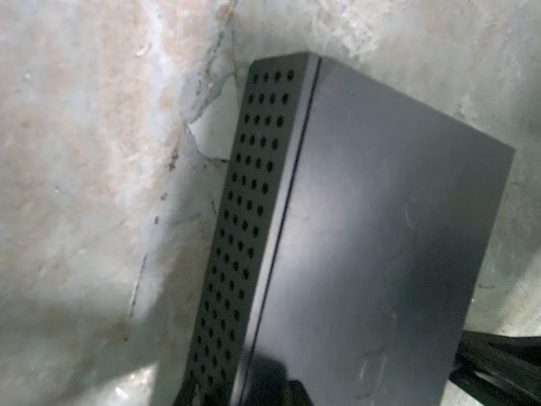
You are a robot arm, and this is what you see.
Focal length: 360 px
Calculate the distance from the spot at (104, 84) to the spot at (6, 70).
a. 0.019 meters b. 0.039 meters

a

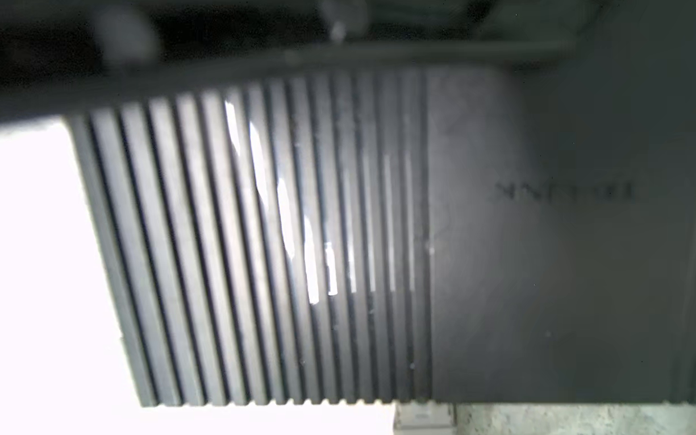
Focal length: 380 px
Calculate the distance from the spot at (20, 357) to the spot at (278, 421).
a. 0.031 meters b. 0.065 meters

b

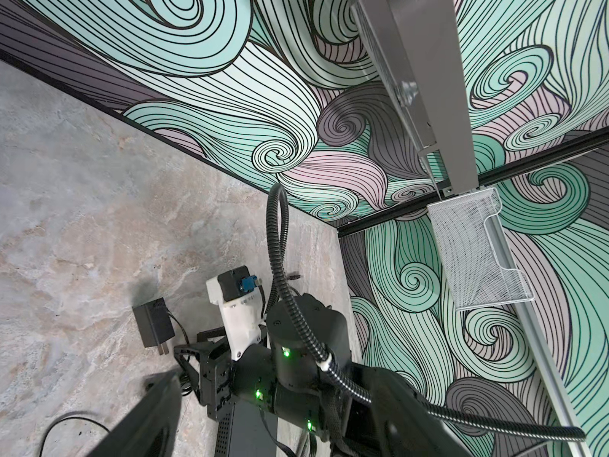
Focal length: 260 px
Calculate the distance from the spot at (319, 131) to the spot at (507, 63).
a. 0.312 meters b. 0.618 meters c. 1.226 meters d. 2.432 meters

a

